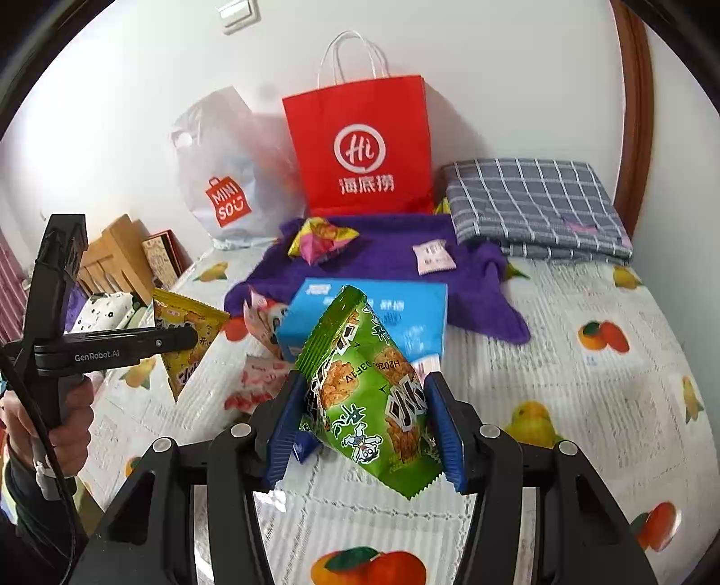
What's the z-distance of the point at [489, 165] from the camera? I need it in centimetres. From the viewpoint of this photo, the point at [489, 165] is 45.2 cm away.
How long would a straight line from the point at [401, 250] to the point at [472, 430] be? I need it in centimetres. The vector from the point at [401, 250] to the point at [472, 430] has a length of 37.3 cm.
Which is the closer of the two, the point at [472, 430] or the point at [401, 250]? Comparing the point at [472, 430] with the point at [401, 250], the nearer to the camera is the point at [472, 430].
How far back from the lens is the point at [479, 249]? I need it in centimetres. The camera is separated from the point at [479, 249] by 35.8 cm.
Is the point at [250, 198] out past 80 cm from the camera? nope
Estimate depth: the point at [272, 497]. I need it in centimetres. From the lens, the point at [272, 497] is about 18.3 cm away.
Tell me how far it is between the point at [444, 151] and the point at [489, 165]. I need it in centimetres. The direct distance between the point at [444, 151] and the point at [489, 165] works out to 9.4 cm.
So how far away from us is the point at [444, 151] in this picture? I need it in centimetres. The point at [444, 151] has a depth from the camera of 47.3 cm.
